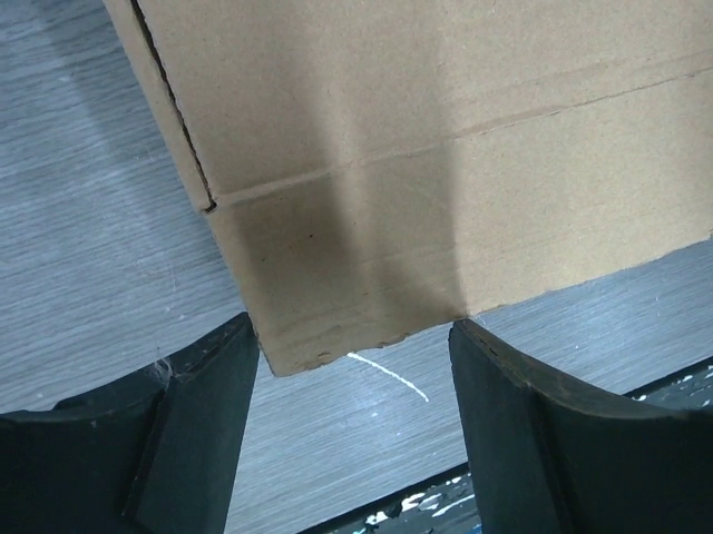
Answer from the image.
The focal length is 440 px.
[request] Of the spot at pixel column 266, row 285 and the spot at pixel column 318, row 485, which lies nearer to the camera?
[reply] the spot at pixel column 266, row 285
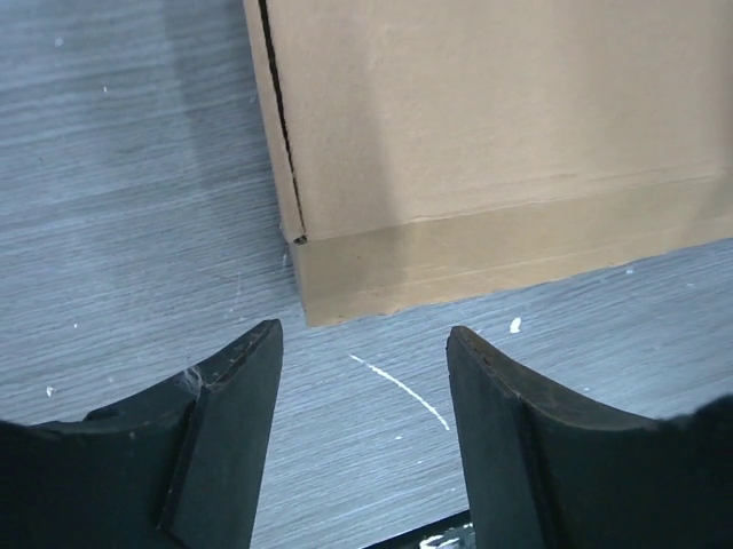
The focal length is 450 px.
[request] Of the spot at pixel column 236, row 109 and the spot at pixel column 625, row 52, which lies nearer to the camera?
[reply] the spot at pixel column 625, row 52
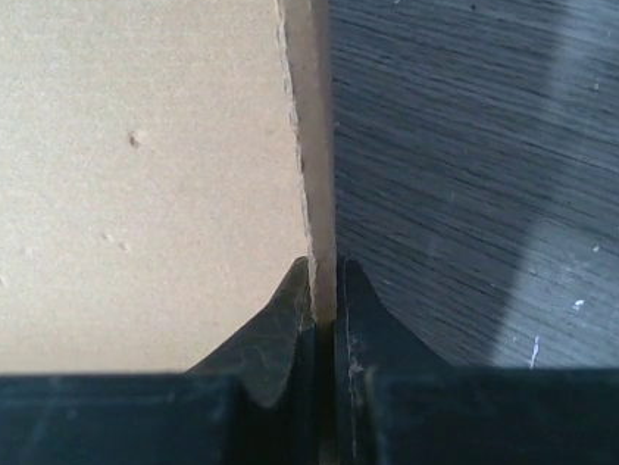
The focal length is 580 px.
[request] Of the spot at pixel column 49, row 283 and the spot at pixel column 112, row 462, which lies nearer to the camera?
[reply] the spot at pixel column 112, row 462
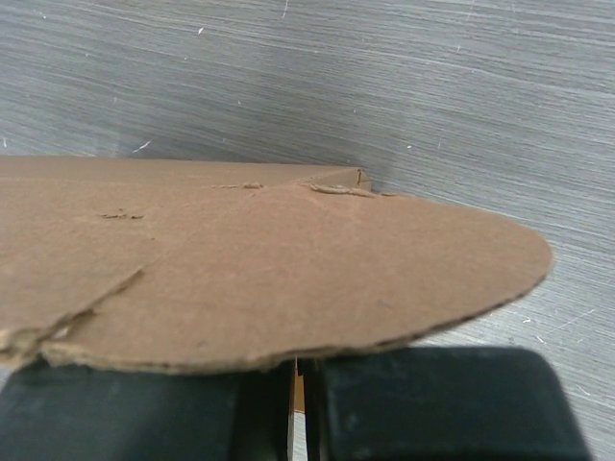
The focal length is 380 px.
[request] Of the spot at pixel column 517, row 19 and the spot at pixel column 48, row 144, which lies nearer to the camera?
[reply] the spot at pixel column 517, row 19
